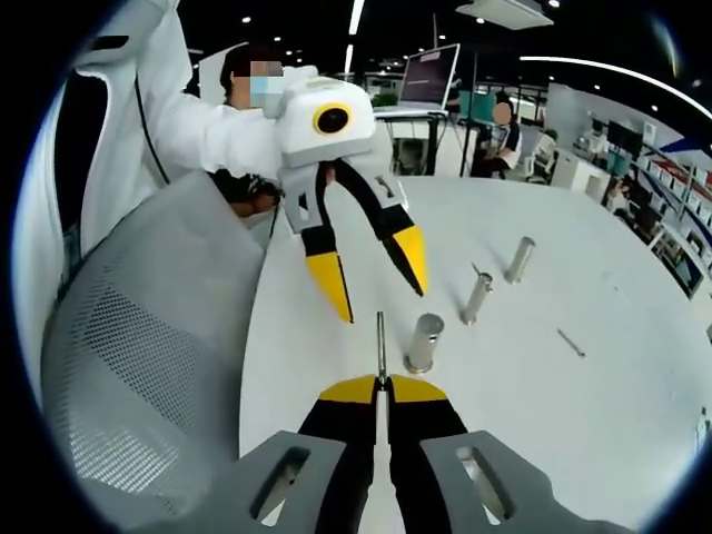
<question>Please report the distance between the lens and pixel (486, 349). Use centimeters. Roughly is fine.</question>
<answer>21 cm</answer>
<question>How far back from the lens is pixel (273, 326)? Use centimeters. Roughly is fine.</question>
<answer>23 cm</answer>
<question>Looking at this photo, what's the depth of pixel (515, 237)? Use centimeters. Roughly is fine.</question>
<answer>36 cm</answer>
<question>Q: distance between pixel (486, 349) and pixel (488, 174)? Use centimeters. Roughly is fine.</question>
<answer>223 cm</answer>
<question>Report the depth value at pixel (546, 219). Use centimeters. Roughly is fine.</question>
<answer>43 cm</answer>
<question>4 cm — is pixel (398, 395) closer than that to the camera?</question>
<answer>no</answer>
